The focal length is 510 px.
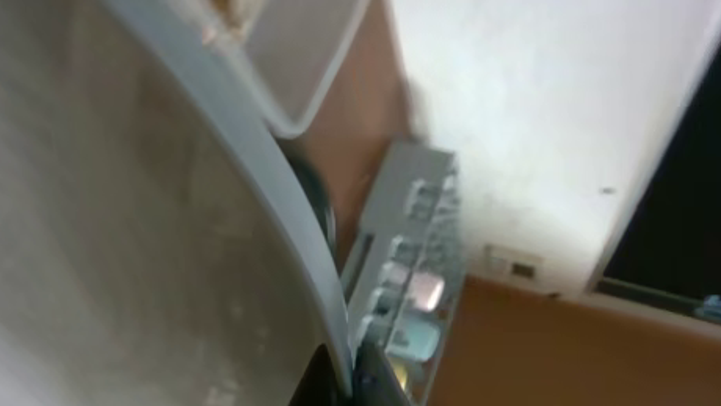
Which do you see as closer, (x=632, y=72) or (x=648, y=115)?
(x=632, y=72)

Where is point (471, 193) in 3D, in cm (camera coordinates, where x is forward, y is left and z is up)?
(103.2, -22.2, 2.0)

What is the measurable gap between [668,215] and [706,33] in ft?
1.26

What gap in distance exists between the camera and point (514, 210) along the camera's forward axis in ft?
3.33

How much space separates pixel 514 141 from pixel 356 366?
798 millimetres

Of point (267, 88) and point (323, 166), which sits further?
point (323, 166)

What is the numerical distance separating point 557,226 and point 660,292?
28.3 centimetres

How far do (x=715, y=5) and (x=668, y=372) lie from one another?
2.931 ft

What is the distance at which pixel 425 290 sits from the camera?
2.673 feet

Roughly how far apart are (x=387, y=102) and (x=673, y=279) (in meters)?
0.70

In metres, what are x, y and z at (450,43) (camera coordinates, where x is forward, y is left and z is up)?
(0.699, -0.124, 0.221)

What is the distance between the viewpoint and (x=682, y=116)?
2.134 feet

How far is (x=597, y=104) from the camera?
0.69m

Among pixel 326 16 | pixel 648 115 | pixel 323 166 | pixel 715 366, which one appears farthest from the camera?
pixel 715 366

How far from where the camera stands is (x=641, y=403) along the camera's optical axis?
1.11 meters

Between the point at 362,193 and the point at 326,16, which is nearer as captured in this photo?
the point at 326,16

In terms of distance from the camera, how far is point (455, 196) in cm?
88.1

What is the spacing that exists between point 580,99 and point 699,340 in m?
0.77

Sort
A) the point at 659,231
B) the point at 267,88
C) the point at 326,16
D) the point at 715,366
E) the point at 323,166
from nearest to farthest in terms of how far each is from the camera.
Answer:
the point at 267,88, the point at 326,16, the point at 323,166, the point at 659,231, the point at 715,366

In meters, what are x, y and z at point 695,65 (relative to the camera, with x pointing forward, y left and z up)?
(0.580, -0.385, 0.159)

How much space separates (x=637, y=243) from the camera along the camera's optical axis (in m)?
0.94

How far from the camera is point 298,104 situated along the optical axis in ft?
0.99

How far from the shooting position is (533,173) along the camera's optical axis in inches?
34.86
